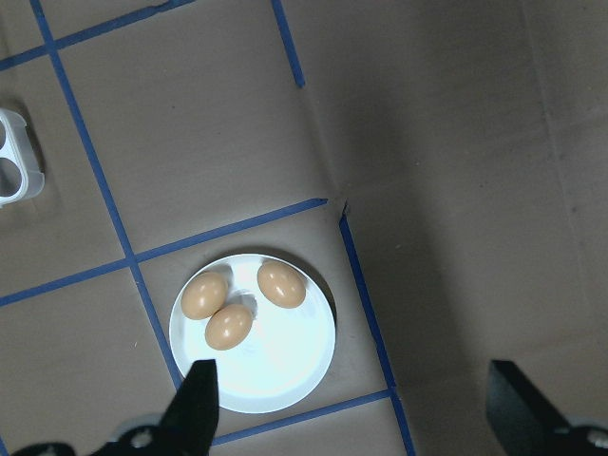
Q1. Let's figure out how wide the egg at (279, 280) is. Give it in inches. Leave out the unit.
A1. 1.6

Q2. Along whichever side is longest, how long is the egg at (279, 280)? Give it in inches. Leave out the unit.
A2. 2.2

Q3. Estimate depth: the plate. Give it in inches. Leave out the unit.
A3. 19.9

